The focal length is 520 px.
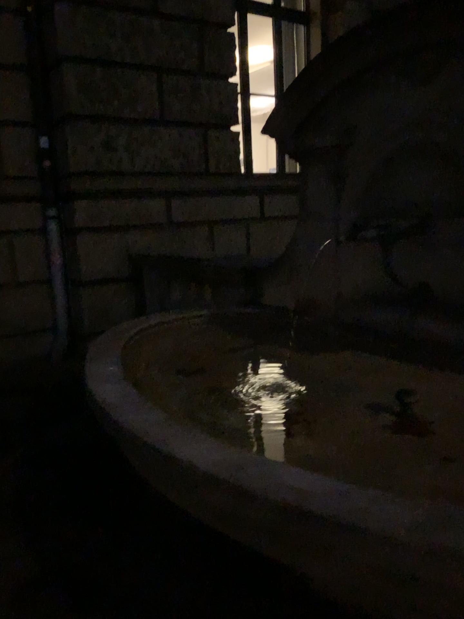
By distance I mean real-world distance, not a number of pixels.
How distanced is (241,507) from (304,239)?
1938mm

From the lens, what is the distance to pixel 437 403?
8.34 feet

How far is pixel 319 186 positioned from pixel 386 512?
6.69ft

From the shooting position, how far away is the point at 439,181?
7.72ft

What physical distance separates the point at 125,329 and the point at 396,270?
149 cm

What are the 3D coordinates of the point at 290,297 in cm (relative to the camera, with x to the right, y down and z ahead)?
(36, -3, 316)

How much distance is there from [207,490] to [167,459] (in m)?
0.19

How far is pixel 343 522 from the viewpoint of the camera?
1.11 meters

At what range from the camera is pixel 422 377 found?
255cm

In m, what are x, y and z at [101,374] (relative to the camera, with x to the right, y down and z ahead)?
(-0.51, 0.29, 2.05)

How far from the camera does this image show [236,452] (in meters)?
1.40

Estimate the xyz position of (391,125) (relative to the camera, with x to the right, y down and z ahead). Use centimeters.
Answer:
(76, -83, 244)

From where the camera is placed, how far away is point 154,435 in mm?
1527

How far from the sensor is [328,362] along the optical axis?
2.94 meters

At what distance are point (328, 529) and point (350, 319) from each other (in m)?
1.74

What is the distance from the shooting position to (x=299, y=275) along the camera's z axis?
3082mm

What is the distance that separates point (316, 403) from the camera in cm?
305
